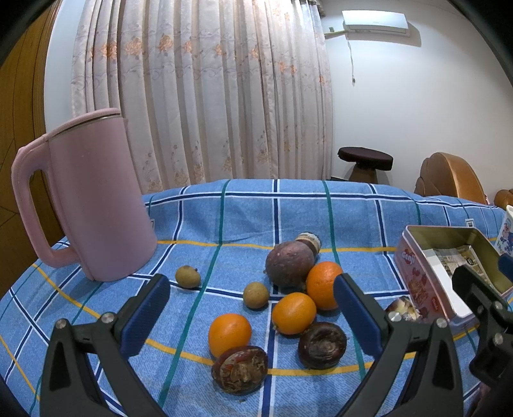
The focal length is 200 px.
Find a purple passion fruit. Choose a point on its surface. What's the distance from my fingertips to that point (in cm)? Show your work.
Where the fingertips would meet: pixel (250, 270), depth ≈ 13.1 cm
Purple passion fruit: pixel (289, 264), depth ≈ 17.6 cm
Ahead = object depth - fingertip depth = 17.6 - 13.1 = 4.5 cm
Right of the fingertips ≈ 3.6 cm
Down from the fingertips ≈ 0.7 cm
Total distance = √(ahead² + right² + down²) = √(4.5² + 3.6² + 0.7²) = 5.8 cm
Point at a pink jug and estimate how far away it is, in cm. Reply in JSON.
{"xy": [96, 205], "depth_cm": 17.5}
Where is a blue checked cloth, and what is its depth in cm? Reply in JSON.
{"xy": [224, 218], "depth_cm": 28.2}
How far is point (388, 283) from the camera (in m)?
0.18
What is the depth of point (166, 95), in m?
0.70
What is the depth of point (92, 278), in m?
0.20
